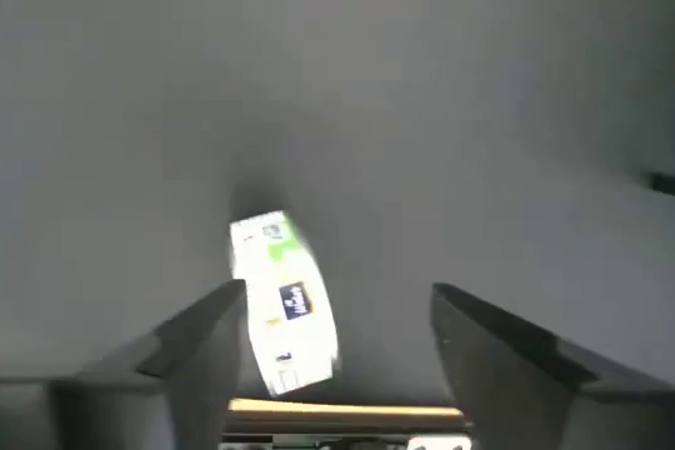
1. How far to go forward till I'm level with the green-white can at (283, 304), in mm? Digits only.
35
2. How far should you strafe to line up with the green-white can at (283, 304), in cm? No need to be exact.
left: 2
